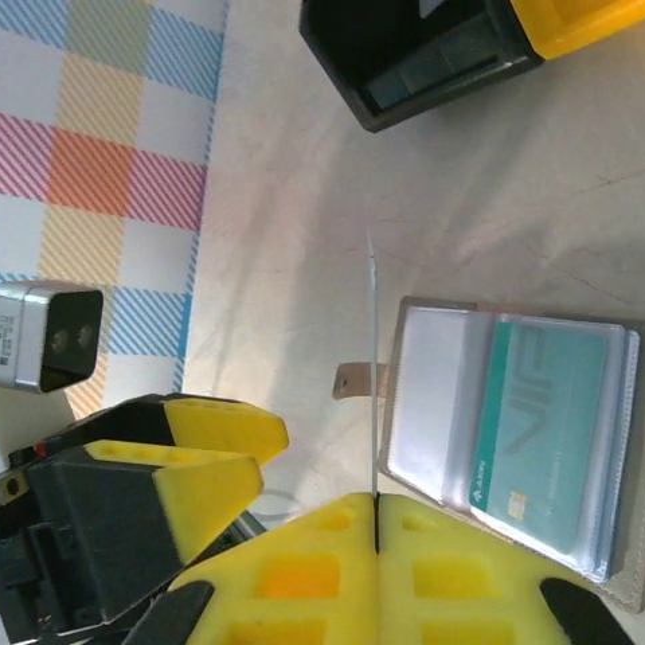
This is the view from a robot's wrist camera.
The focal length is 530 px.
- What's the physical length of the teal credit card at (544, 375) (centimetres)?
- 8.8 centimetres
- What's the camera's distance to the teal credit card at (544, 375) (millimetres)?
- 219 millimetres
